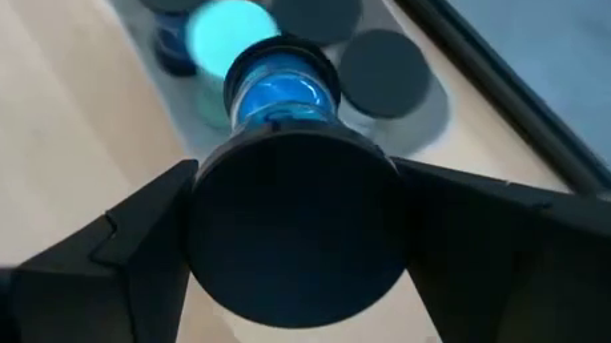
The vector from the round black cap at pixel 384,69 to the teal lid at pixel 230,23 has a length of 7.8 centimeters.
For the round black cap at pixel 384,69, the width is 4.4 centimeters.
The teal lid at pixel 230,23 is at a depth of 21.6 centimeters.
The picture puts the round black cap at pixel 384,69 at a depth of 20.9 centimeters.
